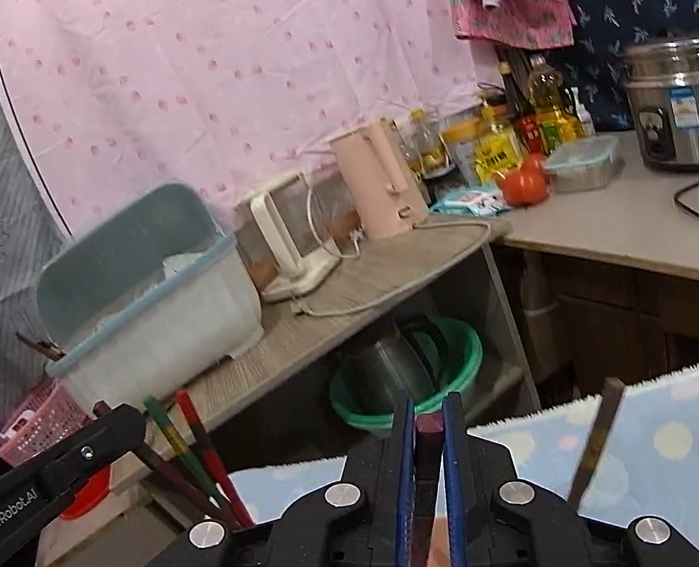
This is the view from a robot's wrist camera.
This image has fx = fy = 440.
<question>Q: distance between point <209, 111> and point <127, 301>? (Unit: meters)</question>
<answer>0.429m</answer>
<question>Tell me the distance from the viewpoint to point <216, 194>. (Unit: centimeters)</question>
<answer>89.3cm</answer>
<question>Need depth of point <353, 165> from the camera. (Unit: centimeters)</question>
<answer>89.1cm</answer>
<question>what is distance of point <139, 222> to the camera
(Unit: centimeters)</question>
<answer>77.4cm</answer>
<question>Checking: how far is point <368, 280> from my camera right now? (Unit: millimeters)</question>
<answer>780mm</answer>
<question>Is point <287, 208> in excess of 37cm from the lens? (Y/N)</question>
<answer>Y</answer>
